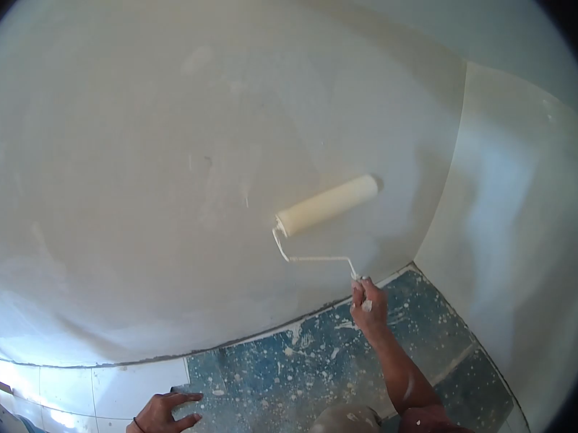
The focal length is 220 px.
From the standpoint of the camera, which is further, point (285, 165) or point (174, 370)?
point (174, 370)

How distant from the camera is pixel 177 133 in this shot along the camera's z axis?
0.291 m

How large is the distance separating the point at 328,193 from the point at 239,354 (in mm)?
652

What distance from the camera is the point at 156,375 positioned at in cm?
57.2

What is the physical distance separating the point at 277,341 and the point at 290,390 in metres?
0.199

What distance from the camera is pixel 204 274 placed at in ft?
1.534

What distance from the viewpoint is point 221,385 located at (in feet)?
1.904

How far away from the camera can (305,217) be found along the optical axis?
436 mm

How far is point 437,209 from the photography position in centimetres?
79.2

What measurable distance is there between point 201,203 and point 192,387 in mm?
685

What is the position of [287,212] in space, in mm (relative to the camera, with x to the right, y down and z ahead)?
(-3, -8, 440)

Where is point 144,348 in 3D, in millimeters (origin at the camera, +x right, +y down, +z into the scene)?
(-501, 463, 550)

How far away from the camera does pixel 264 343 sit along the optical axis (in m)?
0.721

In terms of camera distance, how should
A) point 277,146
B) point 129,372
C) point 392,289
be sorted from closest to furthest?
point 277,146 < point 129,372 < point 392,289

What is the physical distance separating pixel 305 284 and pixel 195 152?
499 mm

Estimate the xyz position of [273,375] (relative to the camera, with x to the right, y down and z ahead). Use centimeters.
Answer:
(-4.6, 55.0, 62.4)

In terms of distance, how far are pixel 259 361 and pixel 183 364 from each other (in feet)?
0.958

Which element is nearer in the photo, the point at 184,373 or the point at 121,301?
the point at 121,301

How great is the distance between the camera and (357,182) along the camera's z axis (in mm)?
465

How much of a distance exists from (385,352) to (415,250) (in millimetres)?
725

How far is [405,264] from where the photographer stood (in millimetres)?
987

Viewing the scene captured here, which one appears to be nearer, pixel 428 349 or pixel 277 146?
pixel 277 146

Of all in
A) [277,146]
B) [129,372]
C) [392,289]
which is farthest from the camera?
[392,289]
